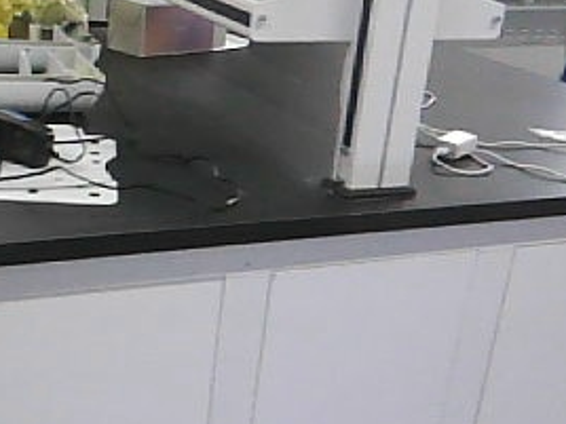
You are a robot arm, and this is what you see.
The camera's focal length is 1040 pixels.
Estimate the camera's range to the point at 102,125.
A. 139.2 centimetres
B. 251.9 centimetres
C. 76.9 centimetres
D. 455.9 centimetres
A
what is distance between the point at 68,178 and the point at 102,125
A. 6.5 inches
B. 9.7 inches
B
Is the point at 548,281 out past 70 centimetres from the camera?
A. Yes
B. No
A
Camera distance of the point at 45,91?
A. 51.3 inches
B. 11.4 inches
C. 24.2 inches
A
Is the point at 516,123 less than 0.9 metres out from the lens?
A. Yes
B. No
B
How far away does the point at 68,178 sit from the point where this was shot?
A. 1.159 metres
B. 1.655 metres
A
